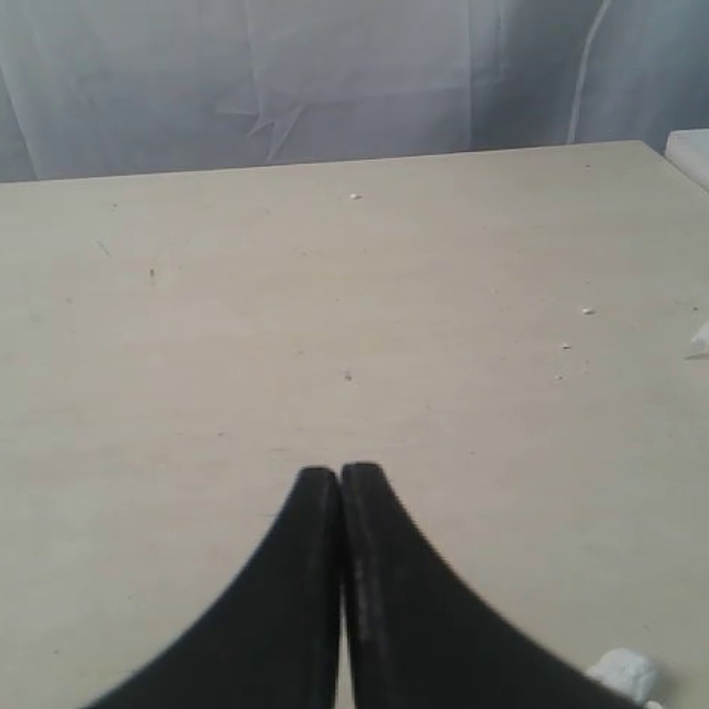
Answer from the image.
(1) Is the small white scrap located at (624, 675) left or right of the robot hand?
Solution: The answer is right.
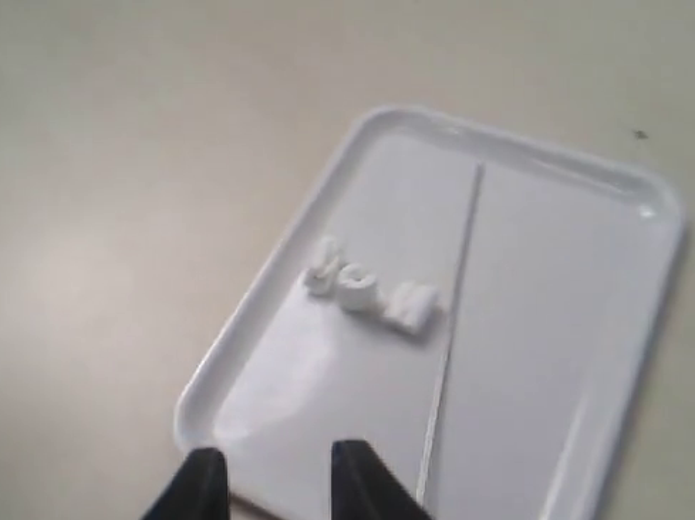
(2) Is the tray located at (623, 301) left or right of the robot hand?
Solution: The answer is right.
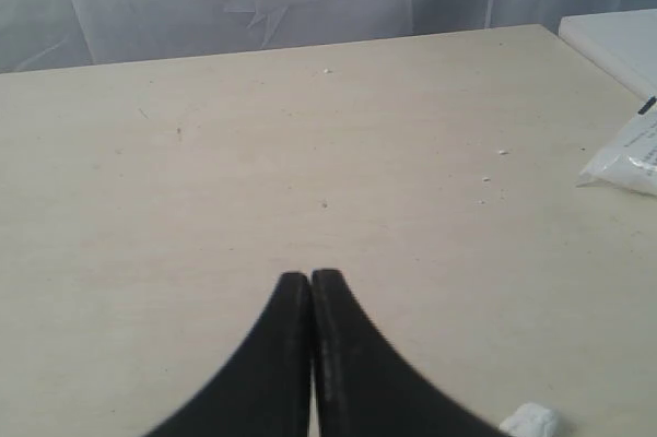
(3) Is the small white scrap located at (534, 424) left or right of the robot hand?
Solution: The answer is right.
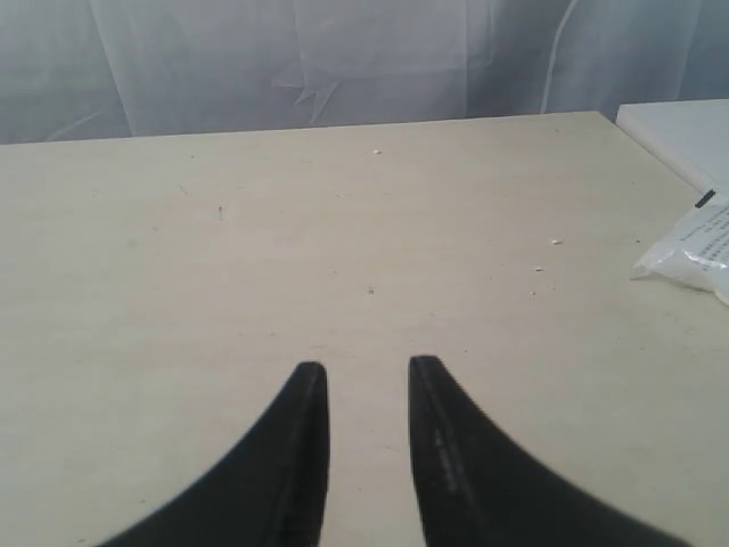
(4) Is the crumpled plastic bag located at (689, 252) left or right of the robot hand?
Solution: The answer is right.
